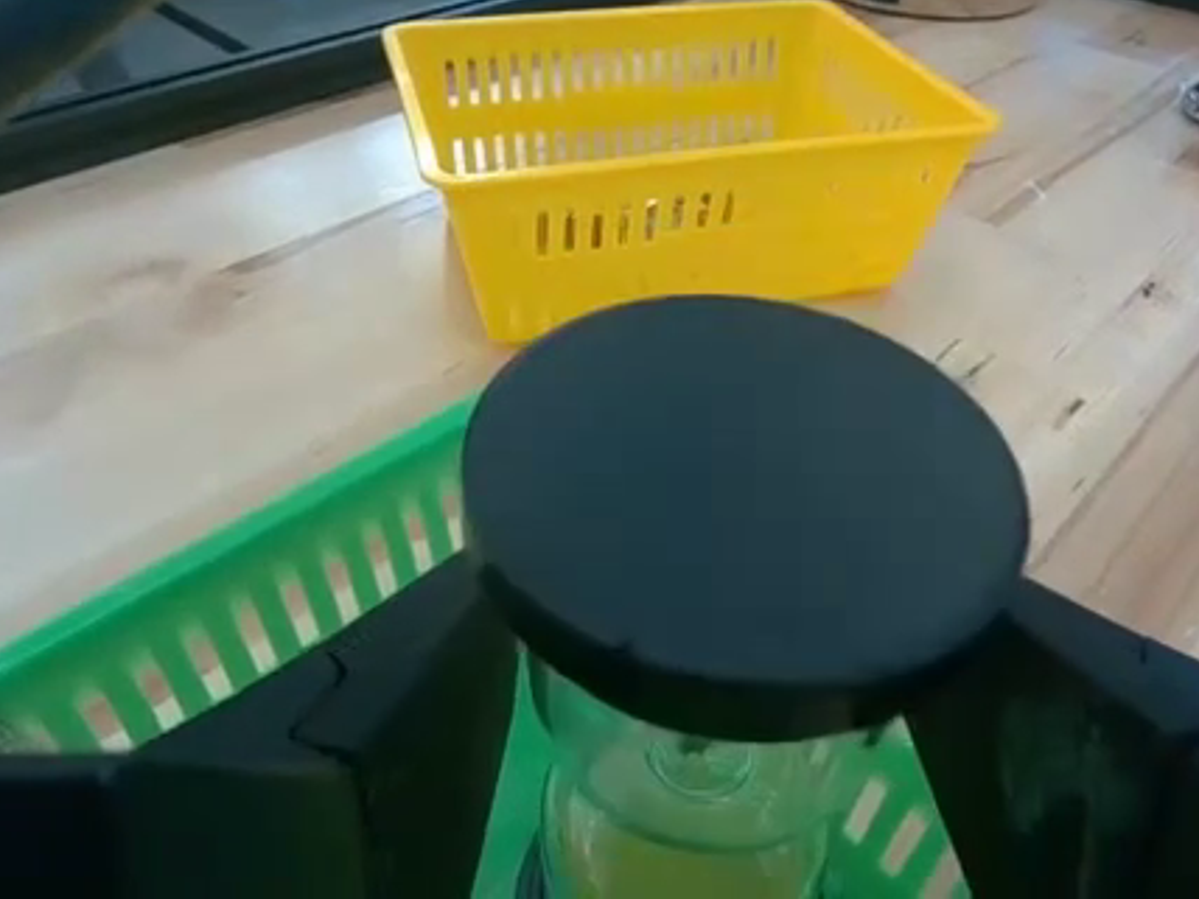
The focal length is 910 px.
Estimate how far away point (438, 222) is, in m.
0.302
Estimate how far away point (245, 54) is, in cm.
36.1
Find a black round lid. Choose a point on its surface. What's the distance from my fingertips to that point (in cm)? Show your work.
Where the fingertips would meet: at (711, 562), depth ≈ 11.0 cm
Black round lid: at (749, 494), depth ≈ 7.4 cm
Forward = object depth − fingertip depth = 7.4 − 11.0 = -3.6 cm
Right of the fingertips ≈ 0.0 cm
Down from the fingertips ≈ -1.2 cm
Total distance = √(forward² + right² + down²) = √((-3.6)² + 0.0² + (-1.2)²) = 3.8 cm
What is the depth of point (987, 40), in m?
0.464
